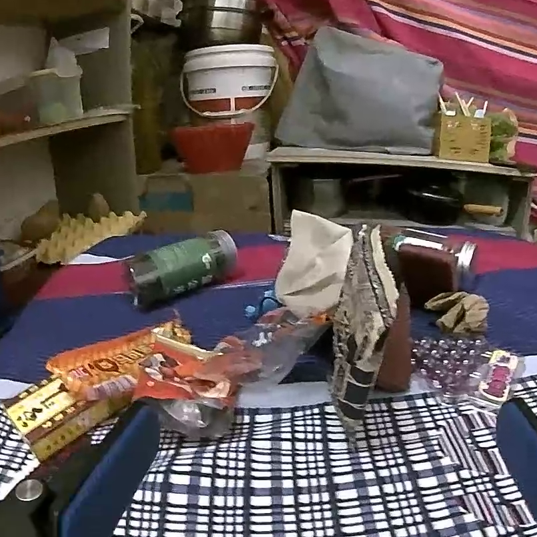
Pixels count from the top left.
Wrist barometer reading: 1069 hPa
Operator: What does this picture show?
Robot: It shows a gripper's view of a cluttered room, with wrappers, jars and a folded patterned item on checked and striped cloth, and shelves, a white bucket and a grey bag in the background.
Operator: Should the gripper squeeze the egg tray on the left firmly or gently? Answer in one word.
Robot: Gently
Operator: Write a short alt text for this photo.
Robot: Snack packets, jars and other household items lie on a bed-like surface covered in patterned cloth, with cluttered shelves behind.
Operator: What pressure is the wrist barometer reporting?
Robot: The wrist barometer is reporting 1069 hPa.
Operator: What width must the gripper clear to close on the green jar located at <183, 268>, in centimetres?
Robot: Approximately 5.8cm.
